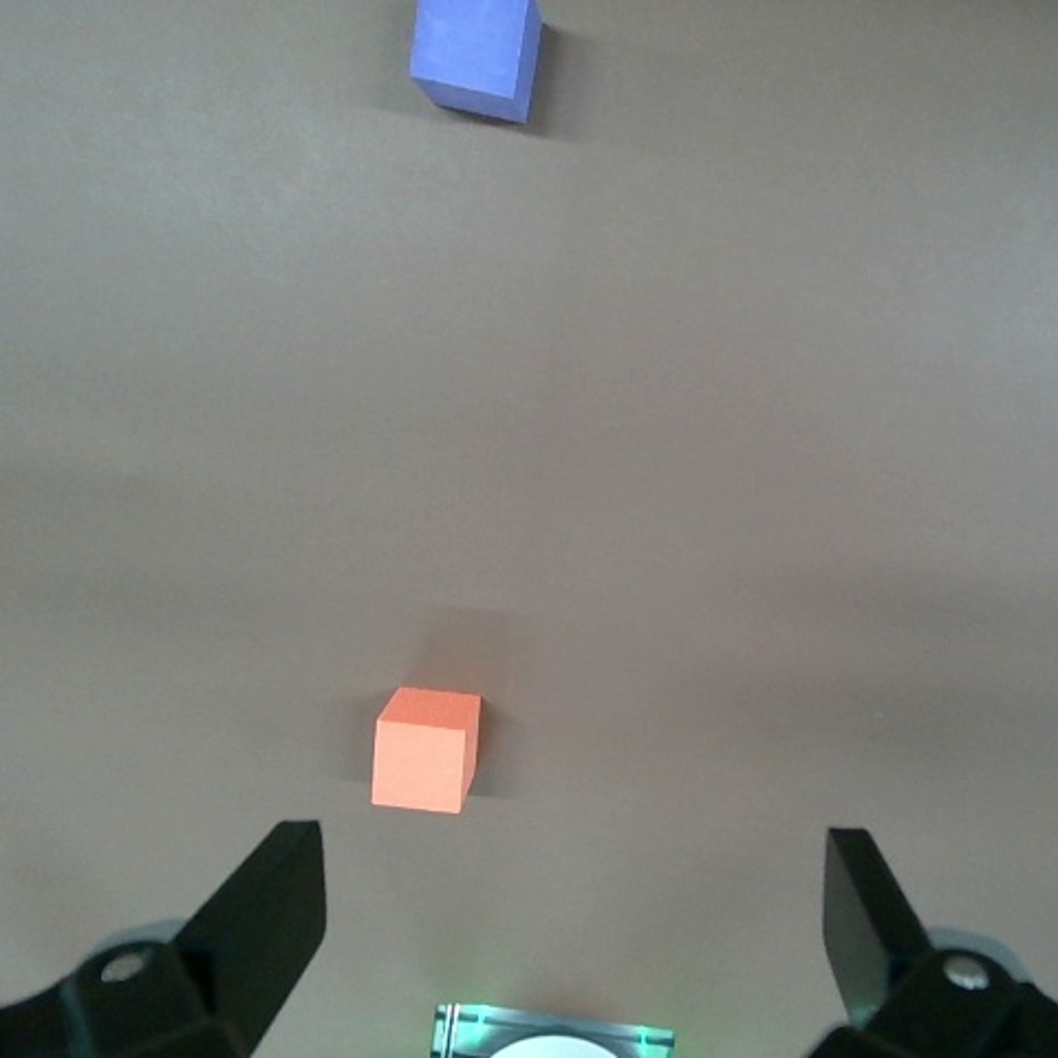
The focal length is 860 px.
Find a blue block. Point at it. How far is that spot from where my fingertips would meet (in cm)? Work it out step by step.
Where the fingertips would meet: at (582, 843), depth ~ 16.4 cm
Blue block: at (472, 45), depth ~ 46.5 cm
Forward = object depth - fingertip depth = 46.5 - 16.4 = 30.1 cm
Right of the fingertips ~ -8.0 cm
Down from the fingertips ~ -32.7 cm
Straight-line distance = sqrt(forward**2 + right**2 + down**2) = sqrt(30.1**2 + (-8.0)**2 + (-32.7)**2) = 45.2 cm
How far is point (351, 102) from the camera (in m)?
0.529
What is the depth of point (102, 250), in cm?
54.7
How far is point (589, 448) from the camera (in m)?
0.582
